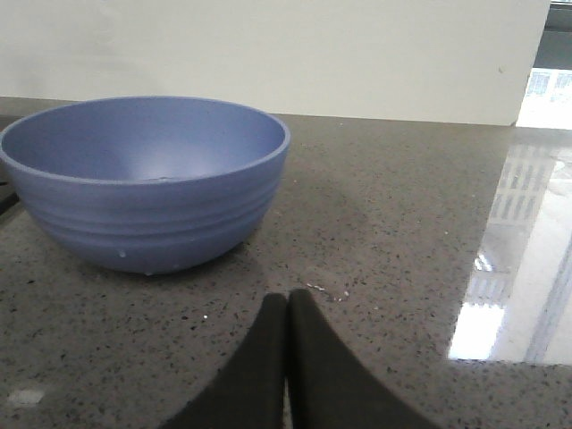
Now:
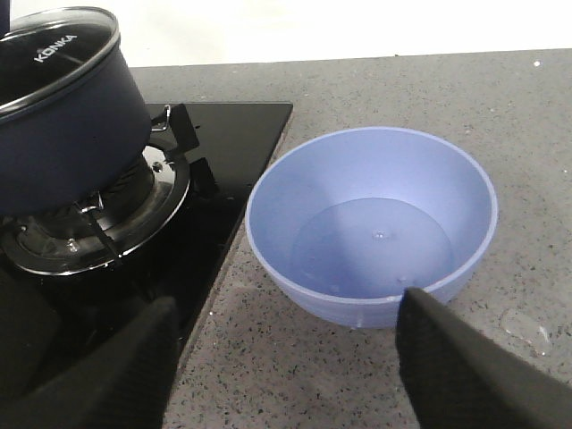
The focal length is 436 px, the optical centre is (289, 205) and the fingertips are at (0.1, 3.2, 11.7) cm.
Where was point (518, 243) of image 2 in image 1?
[320, 222]
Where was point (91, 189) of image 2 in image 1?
out of view
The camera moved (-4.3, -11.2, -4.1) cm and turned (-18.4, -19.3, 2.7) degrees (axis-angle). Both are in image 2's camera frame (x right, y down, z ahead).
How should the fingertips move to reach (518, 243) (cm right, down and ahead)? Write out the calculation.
In image 1: (320, 222)
Lens distortion: small
With the camera's turn undone = (320, 222) rotated by (18.4, 19.3, -2.7) degrees = (481, 67)
Shift in y = 67 - 243 = -176 px
Pixels from centre = 67 - 205 = -138 px
Depth = (focal length * move down - pixels from centre * move ahead) / shift = (436 * (-11.2) - (-138) * (-4.1)) / (-176) = (-4883.2 - 565.8) / (-176) = -5449 / (-176) = 31.0 cm
Right of the camera ~ 16.1 cm
Down from the camera ~ 2.7 cm
Offset = (right, down, depth) - fingertips = (16.1, 2.7, 31.0) - (0.1, 3.2, 11.7) = (16.0, -0.5, 19.3) cm
Between the fingers? no
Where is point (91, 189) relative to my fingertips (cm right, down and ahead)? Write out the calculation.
In image 1: out of view, so can't triangulate
Depth ~ 32.3 cm
Right of the camera ~ -14.5 cm
Down from the camera ~ -1.2 cm
Offset = (right, down, depth) - fingertips = (-14.5, -1.2, 32.3) - (0.1, 3.2, 11.7) = (-14.6, -4.4, 20.6) cm
Between the fingers? no
